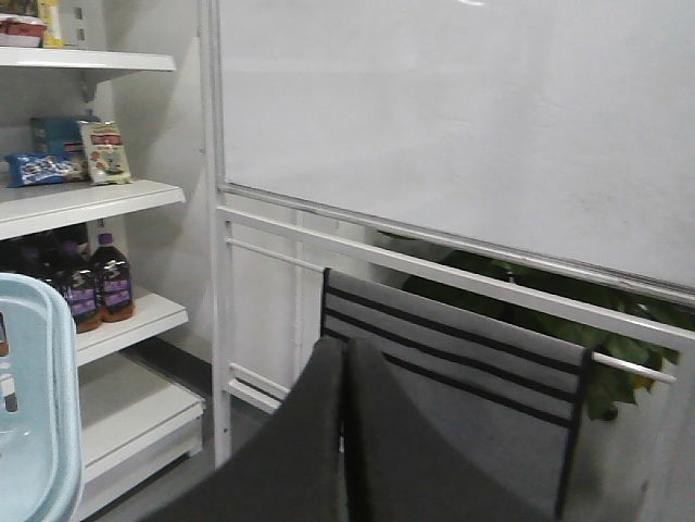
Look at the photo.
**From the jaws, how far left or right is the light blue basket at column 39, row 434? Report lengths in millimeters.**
The horizontal offset in the image from the tool tip to the light blue basket at column 39, row 434 is 199 millimeters left.

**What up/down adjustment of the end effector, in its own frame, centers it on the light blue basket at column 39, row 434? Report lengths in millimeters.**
In gripper coordinates, the vertical correction needed to align with the light blue basket at column 39, row 434 is 175 millimeters down.

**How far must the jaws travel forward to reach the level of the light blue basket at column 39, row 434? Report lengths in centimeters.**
The forward distance from the fingertips along the approach axis to the light blue basket at column 39, row 434 is 19.0 centimeters.

